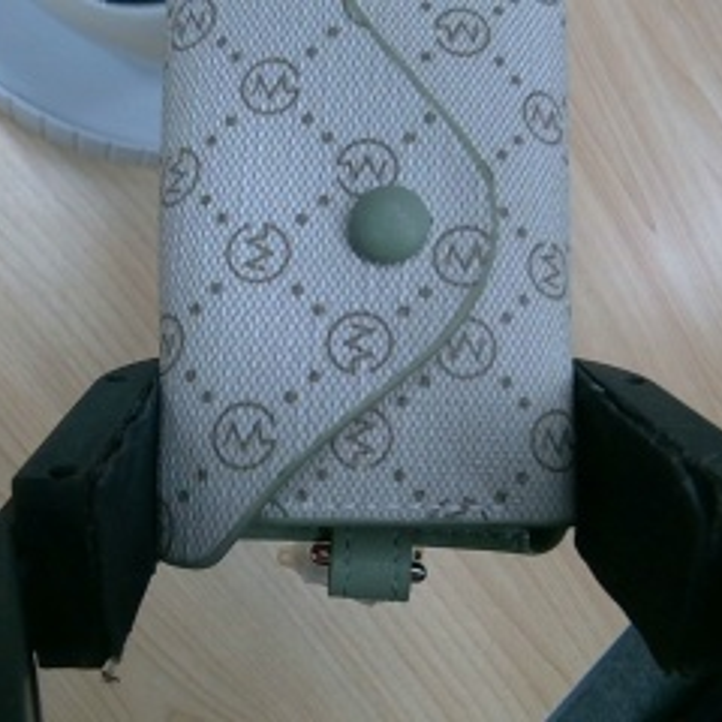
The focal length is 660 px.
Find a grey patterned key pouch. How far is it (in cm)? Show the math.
Pixel: (368, 434)
Edges: (163, 299), (567, 299)
Size in pixels = 567 - 163 = 404 px
True size ≈ 5.2 cm
Depth = focal length · true size / size in pixels = 660 · 5.2 / 404 = 8.5 cm
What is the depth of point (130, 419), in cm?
7.8
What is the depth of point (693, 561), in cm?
6.6
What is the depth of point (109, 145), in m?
0.201
